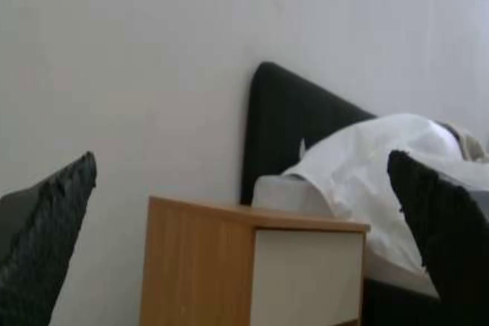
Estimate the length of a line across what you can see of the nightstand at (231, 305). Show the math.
True size ≈ 46.5 cm
Endpoints: (141, 299), (360, 315)
Size in the image = √((360 − 141)² + (315 − 299)²) = 220 px
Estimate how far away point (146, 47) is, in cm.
96.0
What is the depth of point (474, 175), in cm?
74.4
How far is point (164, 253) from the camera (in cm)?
69.9
